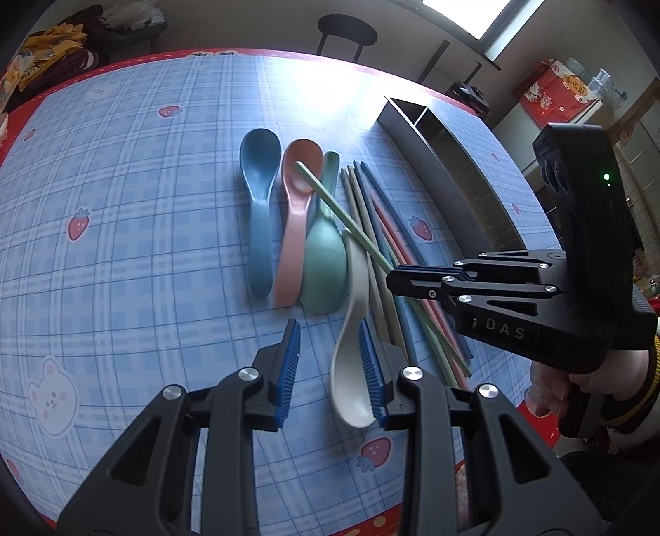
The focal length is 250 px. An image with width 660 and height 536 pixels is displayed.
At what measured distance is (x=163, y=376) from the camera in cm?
12.2

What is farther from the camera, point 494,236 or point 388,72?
point 388,72

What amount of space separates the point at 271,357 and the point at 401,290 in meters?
0.109

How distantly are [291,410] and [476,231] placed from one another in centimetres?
23.5

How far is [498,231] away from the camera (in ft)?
0.927

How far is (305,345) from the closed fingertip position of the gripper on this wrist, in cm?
4.2

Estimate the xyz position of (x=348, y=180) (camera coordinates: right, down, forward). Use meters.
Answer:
(0.018, -0.081, 0.236)

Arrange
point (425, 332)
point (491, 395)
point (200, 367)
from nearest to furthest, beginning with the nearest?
point (491, 395) → point (200, 367) → point (425, 332)

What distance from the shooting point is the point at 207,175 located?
19.0 centimetres

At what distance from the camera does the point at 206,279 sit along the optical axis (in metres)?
0.158

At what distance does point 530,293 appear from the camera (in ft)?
0.320

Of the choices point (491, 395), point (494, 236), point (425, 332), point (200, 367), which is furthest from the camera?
point (494, 236)

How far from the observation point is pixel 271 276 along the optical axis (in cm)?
16.2

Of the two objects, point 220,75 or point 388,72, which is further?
point 388,72

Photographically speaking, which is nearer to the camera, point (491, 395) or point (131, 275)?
point (491, 395)

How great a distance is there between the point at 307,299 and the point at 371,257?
64 millimetres

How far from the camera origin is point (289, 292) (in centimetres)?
16.5

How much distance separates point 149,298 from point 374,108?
1.236 feet

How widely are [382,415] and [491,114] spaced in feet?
7.564

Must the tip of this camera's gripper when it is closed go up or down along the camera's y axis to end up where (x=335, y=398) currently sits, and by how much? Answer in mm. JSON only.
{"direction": "down", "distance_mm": 46}

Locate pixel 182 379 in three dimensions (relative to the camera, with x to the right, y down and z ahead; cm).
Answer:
(-9.1, 7.1, 12.6)

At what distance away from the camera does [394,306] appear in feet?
0.627

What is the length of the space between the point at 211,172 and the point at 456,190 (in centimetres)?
24.1

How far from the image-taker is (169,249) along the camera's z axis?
0.511ft

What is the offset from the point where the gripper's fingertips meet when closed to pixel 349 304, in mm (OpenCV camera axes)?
(13, -8, 38)

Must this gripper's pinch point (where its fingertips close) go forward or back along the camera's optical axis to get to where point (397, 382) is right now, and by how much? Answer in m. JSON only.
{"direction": "back", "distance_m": 0.055}

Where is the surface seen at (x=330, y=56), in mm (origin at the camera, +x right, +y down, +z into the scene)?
(1, -892, 821)
